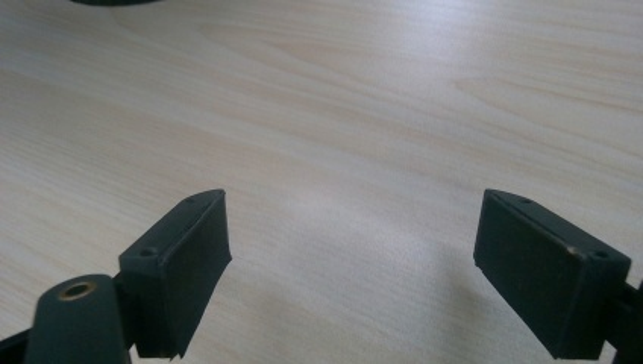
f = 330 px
Determine whether the spot at pixel (17, 187) is positioned farther from the camera than the spot at pixel (470, 246).
Options: Yes | No
Answer: Yes
How far back from the spot at pixel (510, 331) is the spot at pixel (203, 47) along the optical axis?
Options: 3 in | 7 in
Answer: 3 in
Compute the depth of the spot at pixel (311, 114) in camera coordinates.
Options: 13 in | 9 in | 6 in
Answer: 6 in
Based on this photo, what's the distance between the spot at pixel (510, 331) and the spot at pixel (311, 114)?
Options: 21 in | 10 in | 5 in
Answer: 5 in
What's the camera's distance to the spot at pixel (457, 294)?
Options: 7 in | 4 in
Answer: 4 in
Compute the depth of the spot at pixel (367, 349) in camera coordinates. Roughly is fine.
Answer: 4 in
Estimate the distance that separates the spot at pixel (470, 246) and the spot at pixel (17, 187).
Options: 12 in | 8 in
Answer: 8 in
